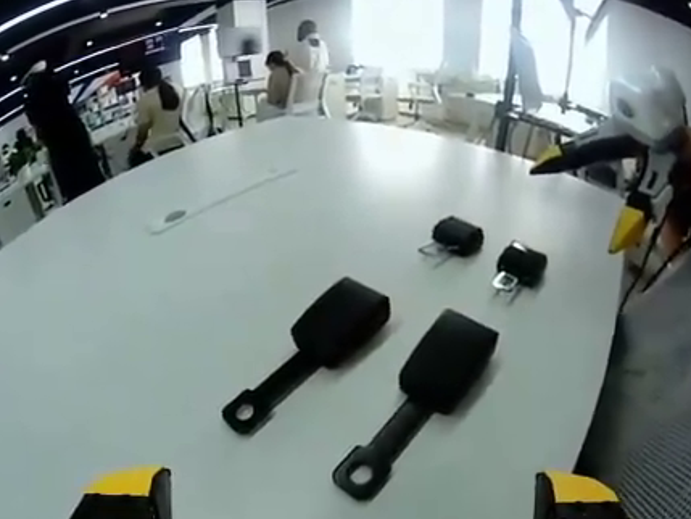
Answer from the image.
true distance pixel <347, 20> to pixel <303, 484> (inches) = 183.2
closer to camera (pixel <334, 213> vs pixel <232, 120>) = pixel <334, 213>
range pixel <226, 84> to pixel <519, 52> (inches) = 123.3
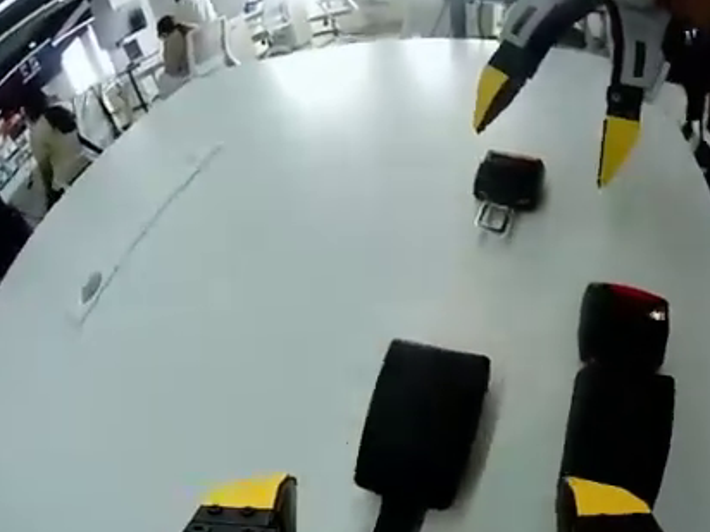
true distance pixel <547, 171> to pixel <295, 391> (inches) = 10.3
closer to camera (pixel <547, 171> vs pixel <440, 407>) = pixel <440, 407>
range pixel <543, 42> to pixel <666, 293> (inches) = 7.5
